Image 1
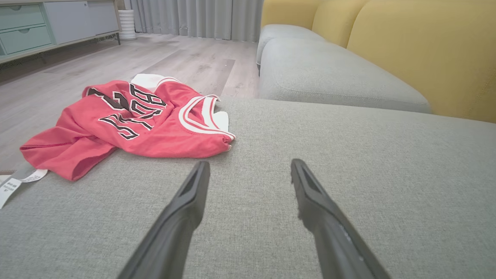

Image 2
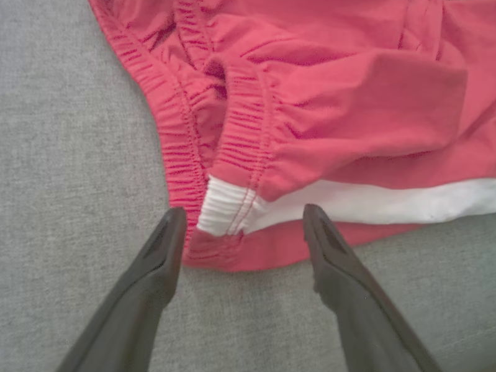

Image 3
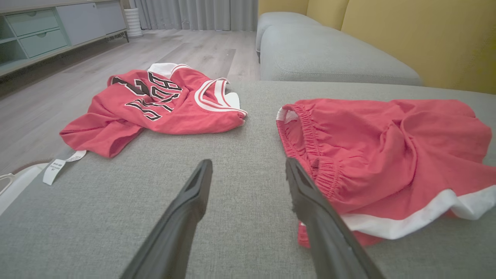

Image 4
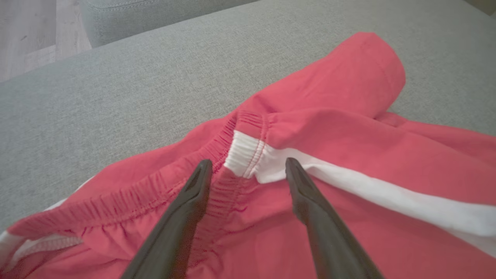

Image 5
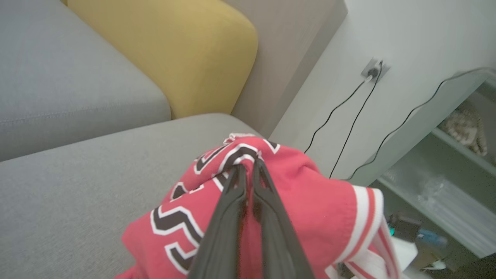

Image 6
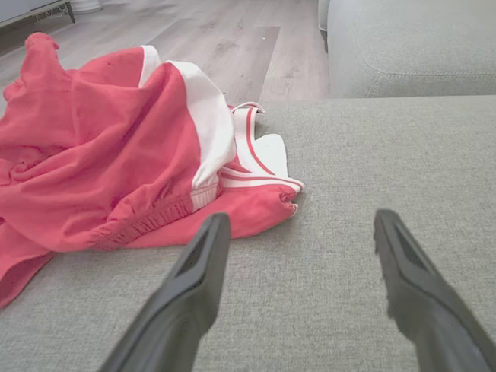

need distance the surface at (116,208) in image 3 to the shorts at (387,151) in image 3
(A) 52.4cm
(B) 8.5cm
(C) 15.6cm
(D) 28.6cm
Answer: (D)
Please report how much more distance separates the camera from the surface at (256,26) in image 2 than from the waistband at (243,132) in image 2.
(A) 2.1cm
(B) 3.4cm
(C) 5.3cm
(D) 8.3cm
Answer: (C)
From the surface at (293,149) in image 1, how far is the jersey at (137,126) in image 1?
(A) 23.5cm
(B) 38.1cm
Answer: (A)
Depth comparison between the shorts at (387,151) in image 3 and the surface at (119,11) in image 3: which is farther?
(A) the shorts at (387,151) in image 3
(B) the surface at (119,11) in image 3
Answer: (B)
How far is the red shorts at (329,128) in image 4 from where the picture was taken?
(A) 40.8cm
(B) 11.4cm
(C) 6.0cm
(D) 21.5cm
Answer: (B)
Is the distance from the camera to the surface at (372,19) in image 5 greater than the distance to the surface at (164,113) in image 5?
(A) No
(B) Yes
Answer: (B)
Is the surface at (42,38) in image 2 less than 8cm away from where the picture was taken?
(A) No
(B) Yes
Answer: (A)
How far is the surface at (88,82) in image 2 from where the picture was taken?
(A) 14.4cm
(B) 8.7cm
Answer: (A)
